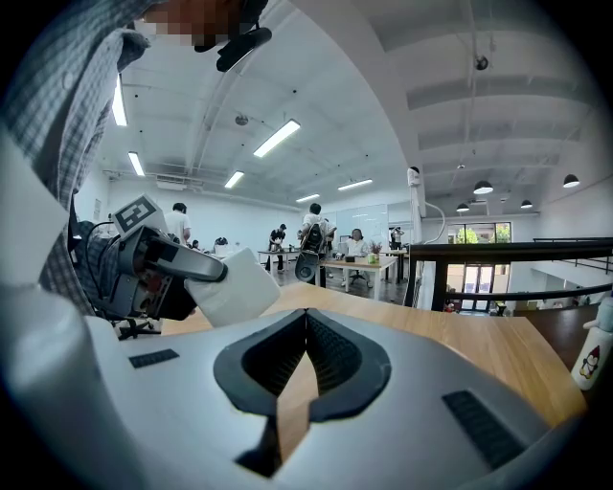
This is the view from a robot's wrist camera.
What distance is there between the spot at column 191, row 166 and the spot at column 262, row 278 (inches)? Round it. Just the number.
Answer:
203
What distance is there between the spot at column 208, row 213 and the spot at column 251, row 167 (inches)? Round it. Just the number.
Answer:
85
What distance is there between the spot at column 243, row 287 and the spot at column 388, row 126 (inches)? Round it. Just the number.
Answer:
165
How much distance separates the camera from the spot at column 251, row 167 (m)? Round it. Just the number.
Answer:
4.38
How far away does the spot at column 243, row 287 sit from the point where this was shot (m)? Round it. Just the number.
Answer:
0.16
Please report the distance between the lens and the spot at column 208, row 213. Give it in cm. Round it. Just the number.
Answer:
439
